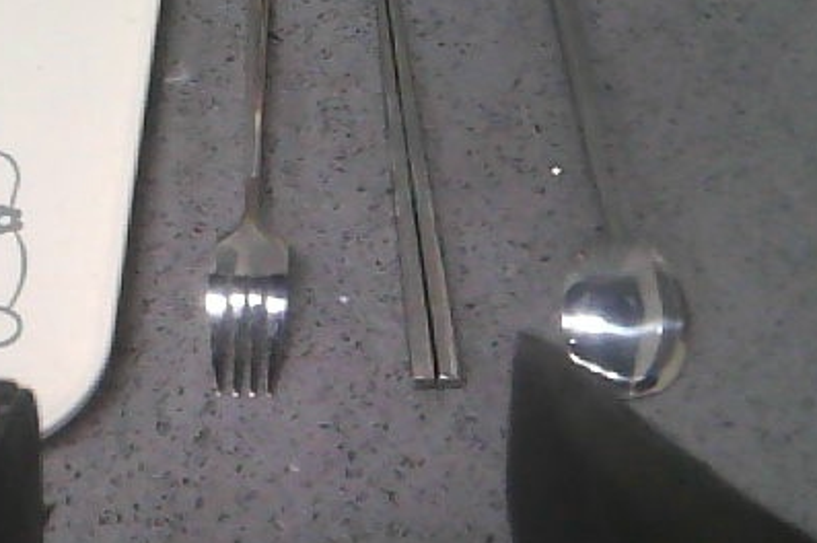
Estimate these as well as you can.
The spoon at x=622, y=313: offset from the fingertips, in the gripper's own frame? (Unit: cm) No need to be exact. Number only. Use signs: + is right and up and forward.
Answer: (+10, -8, +17)
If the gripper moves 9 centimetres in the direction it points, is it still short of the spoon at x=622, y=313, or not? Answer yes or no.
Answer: yes
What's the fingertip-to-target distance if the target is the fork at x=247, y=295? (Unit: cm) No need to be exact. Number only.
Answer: 19
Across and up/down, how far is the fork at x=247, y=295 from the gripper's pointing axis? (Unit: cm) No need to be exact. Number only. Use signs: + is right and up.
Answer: (-1, -7)
